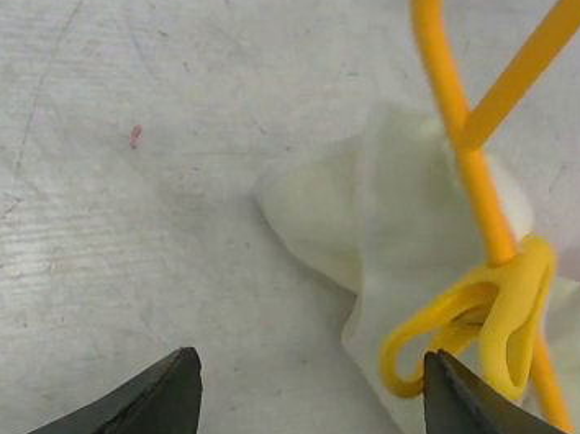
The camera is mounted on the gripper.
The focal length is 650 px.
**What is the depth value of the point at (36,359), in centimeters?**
27.8

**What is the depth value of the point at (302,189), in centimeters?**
29.1

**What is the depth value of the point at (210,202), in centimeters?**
31.7

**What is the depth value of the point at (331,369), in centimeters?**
32.4

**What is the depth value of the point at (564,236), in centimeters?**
39.4

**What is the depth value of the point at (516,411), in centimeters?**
9.8

